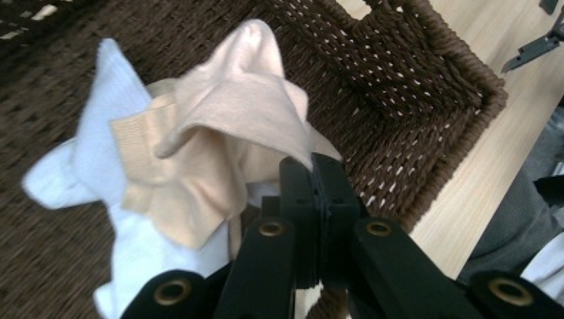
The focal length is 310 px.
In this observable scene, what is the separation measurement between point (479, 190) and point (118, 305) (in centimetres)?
34.6

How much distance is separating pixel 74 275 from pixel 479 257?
0.457 metres

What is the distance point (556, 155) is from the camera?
119.9cm

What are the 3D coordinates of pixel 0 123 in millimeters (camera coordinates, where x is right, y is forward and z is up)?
(-194, 209, 25)

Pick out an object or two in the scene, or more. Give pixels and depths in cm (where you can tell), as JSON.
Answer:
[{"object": "white sock", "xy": [107, 128], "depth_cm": 19.5}, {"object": "beige sock", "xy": [221, 120]}, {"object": "dark brown wicker basket", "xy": [409, 67], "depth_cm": 21.0}]

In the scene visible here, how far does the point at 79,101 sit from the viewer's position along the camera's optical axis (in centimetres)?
22.3

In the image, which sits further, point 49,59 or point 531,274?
point 531,274

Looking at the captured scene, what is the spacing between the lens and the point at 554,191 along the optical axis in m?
0.508

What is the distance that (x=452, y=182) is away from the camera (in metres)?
0.317

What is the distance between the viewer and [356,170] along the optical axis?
0.852ft

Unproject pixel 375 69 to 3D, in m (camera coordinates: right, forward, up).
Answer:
(0.070, 0.233, 0.068)

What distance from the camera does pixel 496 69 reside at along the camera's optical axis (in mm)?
342

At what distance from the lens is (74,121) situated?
0.221 meters

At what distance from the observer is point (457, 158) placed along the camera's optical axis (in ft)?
0.562

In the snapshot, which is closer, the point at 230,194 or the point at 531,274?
the point at 230,194

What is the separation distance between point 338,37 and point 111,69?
6.26 inches

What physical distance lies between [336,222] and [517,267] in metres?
0.452

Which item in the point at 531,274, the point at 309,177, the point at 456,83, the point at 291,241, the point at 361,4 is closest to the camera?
the point at 291,241
